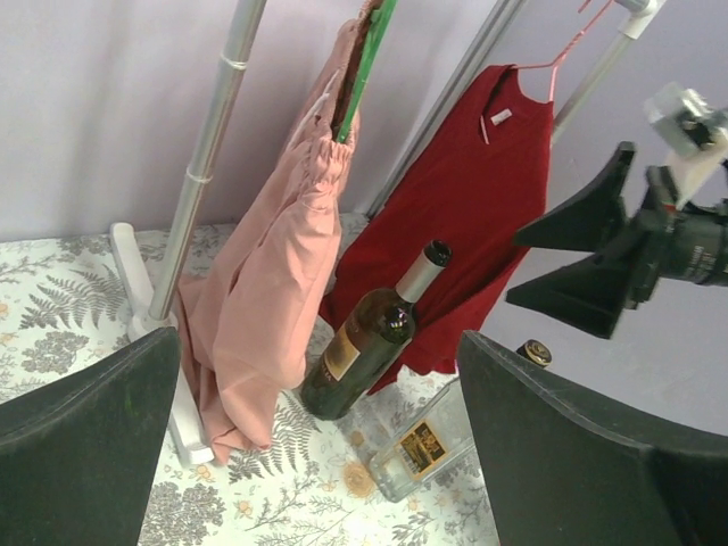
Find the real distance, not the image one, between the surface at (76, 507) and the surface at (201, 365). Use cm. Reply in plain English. Straight-line distance, the surface at (76, 507) to the surface at (201, 365): 53.3 centimetres.
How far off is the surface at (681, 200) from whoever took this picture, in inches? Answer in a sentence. The distance between the lens and the surface at (681, 200) is 13.9 inches.
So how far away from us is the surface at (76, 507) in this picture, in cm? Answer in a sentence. The depth of the surface at (76, 507) is 8.4 centimetres.
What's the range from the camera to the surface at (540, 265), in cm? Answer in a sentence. From where the picture was taken, the surface at (540, 265) is about 87.0 centimetres away.
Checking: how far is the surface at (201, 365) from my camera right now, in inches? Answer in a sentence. From the viewpoint of this photo, the surface at (201, 365) is 23.2 inches away.
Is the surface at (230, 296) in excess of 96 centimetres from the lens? No
